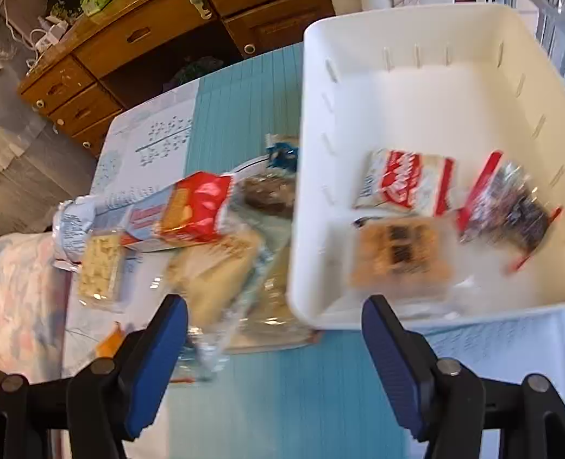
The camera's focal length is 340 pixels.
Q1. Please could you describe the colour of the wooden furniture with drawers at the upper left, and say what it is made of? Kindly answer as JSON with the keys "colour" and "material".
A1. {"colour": "brown", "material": "wood"}

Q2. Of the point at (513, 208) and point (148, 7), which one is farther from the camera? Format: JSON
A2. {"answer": "point (148, 7)"}

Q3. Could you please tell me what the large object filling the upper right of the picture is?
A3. It is a large, open white plastic bin.

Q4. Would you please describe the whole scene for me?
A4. A gripper's dark fingers reach in from the bottom of the view, over a table with a pile of packaged items on the left. On the right, an open white bin holds a few more packages, including a red and white one. Wooden drawers can be seen in the background at the upper left.

